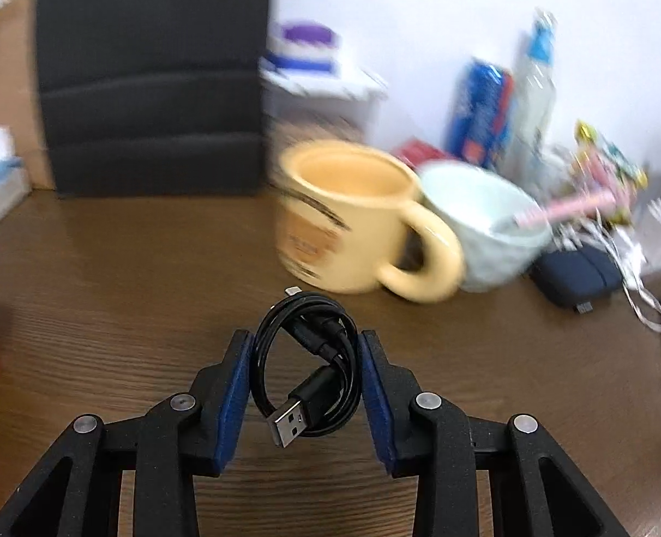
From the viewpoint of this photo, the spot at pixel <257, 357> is 0.11 metres away.
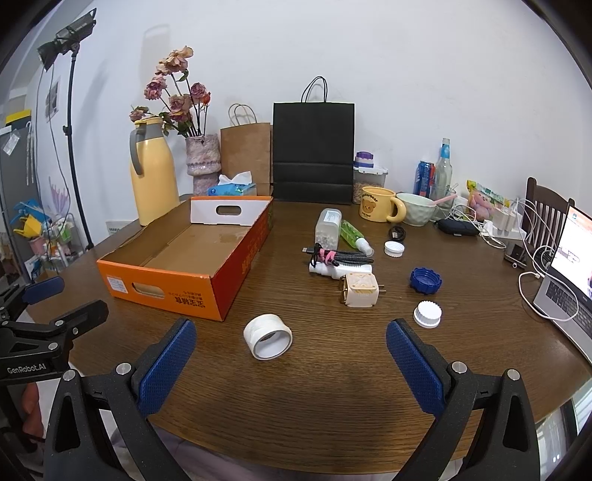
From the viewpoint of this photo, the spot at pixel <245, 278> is 0.35 metres away.
